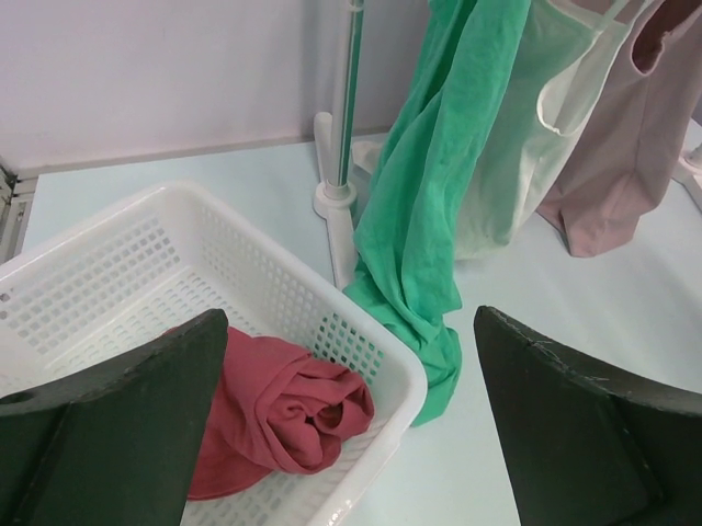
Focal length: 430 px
Please tell me the depth of point (333,509) as seen from the camera.
1. 0.81 meters
2. 0.48 meters
3. 0.28 meters
4. 0.17 meters
3
Depth estimate for point (677,199), please.
1. 2.18 meters
2. 0.65 meters
3. 0.36 meters
4. 1.19 meters
2
depth of point (680,21)
1. 0.50 meters
2. 0.25 meters
3. 0.36 meters
3
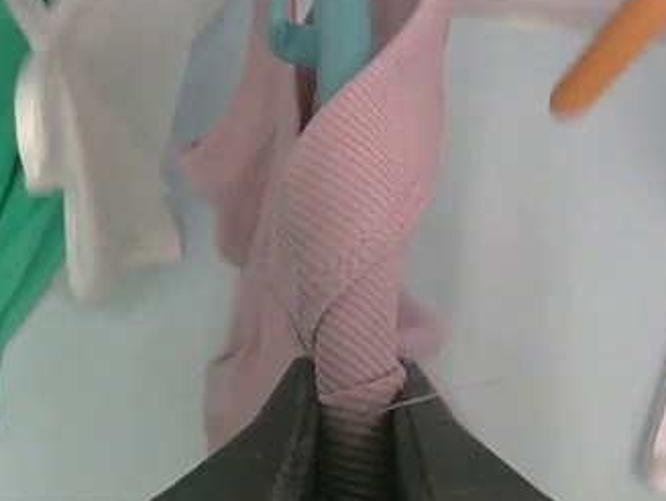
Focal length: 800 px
Please tell me the depth of point (632,190) as seen from the camera.
1. 0.43 meters
2. 0.61 meters
2
Depth estimate for point (555,280), please.
1. 0.32 meters
2. 0.17 meters
3. 0.57 meters
3
depth of point (117,133)
1. 0.79 meters
2. 0.40 meters
2
